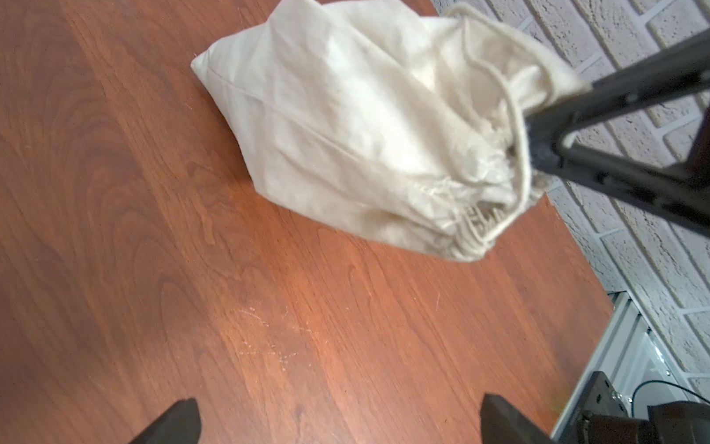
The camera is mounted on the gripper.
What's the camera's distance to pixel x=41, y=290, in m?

Its depth is about 0.19 m.

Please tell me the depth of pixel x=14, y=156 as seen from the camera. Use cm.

Looks like 21 cm.

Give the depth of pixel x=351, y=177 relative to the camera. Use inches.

It's roughly 6 in from the lens.

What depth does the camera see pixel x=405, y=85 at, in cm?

15 cm from the camera.

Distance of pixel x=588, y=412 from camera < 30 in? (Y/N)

Y

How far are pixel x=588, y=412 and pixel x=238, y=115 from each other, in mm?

It's about 516 mm.

